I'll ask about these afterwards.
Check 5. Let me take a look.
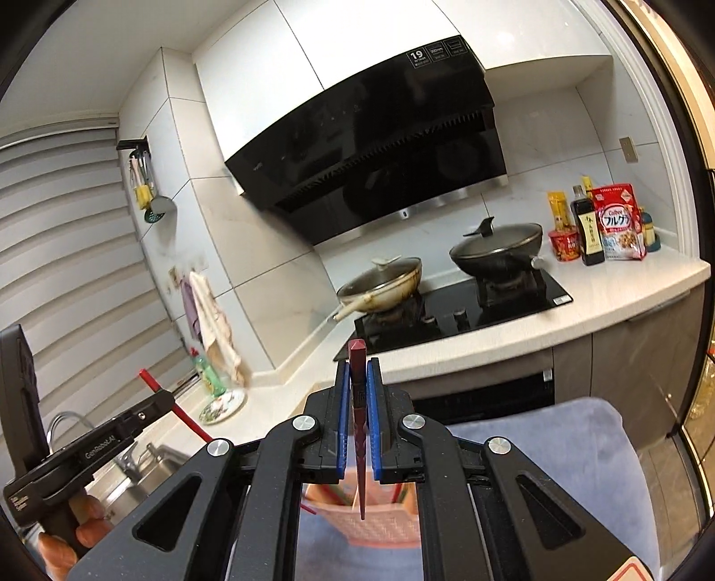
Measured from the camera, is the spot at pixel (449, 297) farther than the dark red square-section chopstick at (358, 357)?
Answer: yes
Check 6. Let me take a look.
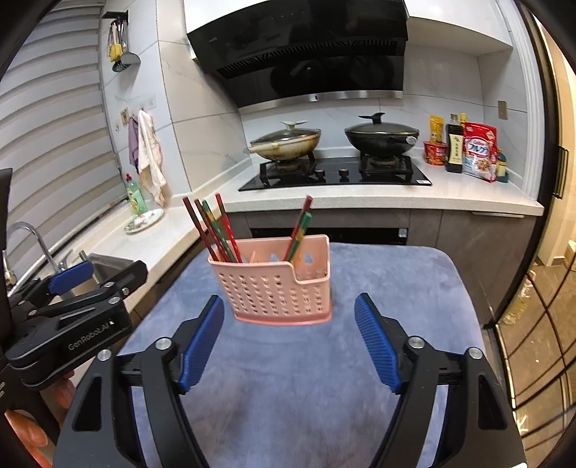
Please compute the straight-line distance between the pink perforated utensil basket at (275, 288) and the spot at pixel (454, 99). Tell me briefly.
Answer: The distance is about 51.2 in.
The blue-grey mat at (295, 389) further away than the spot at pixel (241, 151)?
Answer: no
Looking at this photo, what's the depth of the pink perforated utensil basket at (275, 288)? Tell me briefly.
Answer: Depth: 13.2 in.
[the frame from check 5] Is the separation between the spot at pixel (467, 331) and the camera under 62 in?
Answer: yes
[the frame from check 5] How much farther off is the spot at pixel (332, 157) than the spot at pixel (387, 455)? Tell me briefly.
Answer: I'd say 28.6 in.
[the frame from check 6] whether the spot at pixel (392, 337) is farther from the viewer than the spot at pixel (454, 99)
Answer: no
